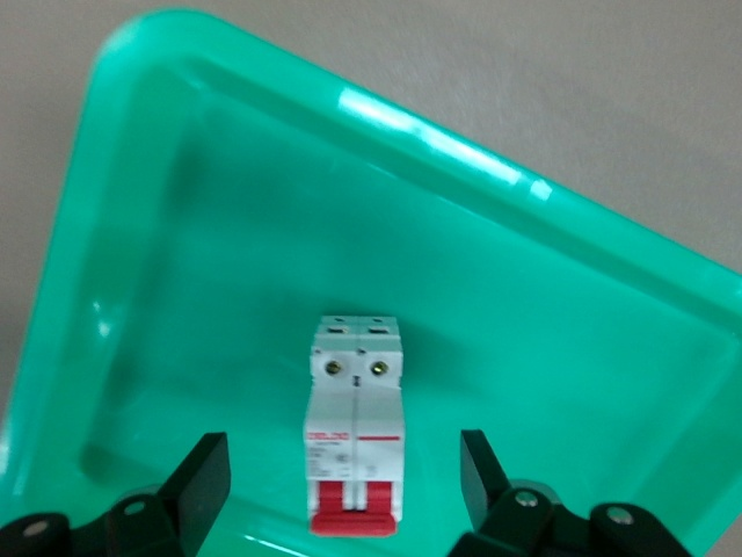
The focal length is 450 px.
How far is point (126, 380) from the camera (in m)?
0.221
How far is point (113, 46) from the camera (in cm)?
15.2
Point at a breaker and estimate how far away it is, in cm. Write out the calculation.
Position in the image: (355, 424)
Edges: (305, 426), (404, 426)
Size in pixels = 404 - 305 = 99 px
True size ~ 3.4 cm
Distance = focal length * true size / size in pixels = 450 * 3.4 / 99 = 15.5 cm
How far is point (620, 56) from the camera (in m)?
0.180
